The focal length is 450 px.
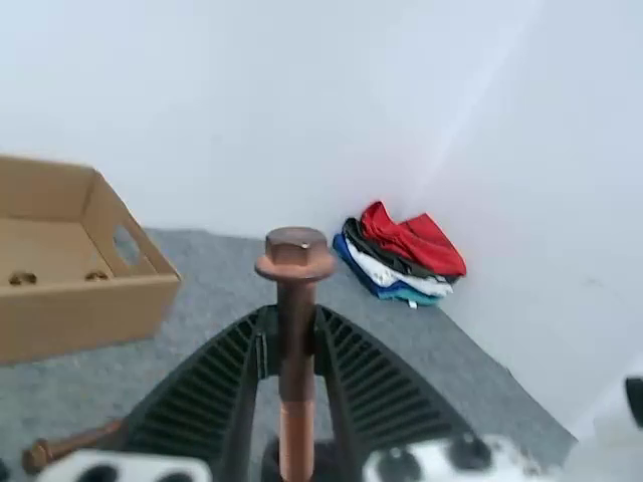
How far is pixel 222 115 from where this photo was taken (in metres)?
0.534

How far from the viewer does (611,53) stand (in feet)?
2.055

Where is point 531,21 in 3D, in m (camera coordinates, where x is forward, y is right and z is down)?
(0.711, 0.331, -0.344)

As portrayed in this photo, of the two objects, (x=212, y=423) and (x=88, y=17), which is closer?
(x=212, y=423)

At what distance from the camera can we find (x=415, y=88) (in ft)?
2.244

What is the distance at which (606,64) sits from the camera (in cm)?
63.1

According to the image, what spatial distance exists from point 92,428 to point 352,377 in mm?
284

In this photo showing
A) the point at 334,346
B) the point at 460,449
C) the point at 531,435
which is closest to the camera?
the point at 460,449

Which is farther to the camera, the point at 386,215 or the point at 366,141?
the point at 386,215

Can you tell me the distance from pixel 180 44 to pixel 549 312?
59.9cm

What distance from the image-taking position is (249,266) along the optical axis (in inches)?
23.22

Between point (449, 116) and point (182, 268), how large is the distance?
0.512m

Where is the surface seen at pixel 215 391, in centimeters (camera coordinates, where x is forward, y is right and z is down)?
(9.3, -2.1, 3.1)

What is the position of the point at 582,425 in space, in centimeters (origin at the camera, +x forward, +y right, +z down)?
(62.4, 36.0, 25.2)

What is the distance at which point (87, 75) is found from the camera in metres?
0.432

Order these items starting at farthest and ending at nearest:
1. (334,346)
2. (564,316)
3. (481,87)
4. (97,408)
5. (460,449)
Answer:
(481,87)
(564,316)
(97,408)
(334,346)
(460,449)

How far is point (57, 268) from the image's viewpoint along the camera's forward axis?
0.415m

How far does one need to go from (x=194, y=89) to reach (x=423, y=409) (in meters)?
0.487

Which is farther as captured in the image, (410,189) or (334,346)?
(410,189)

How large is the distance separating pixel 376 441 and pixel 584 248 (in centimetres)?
66.7

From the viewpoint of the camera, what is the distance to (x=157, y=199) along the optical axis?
54.8 centimetres

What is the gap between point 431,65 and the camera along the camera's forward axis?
675 millimetres

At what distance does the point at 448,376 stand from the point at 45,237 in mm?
498
